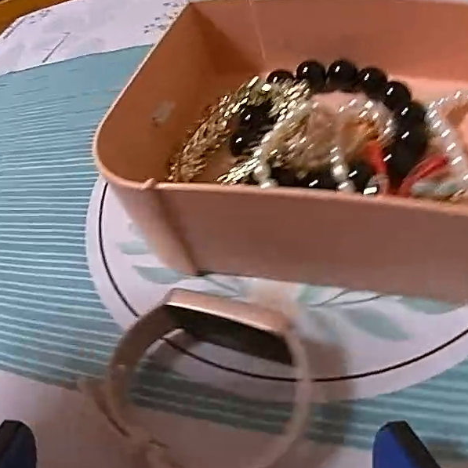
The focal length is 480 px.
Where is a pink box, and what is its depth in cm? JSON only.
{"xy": [321, 237], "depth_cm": 13.7}
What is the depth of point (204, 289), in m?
0.175
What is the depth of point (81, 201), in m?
0.222
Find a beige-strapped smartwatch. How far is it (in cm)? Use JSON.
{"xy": [248, 329], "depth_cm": 13.8}
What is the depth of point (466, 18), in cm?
16.2
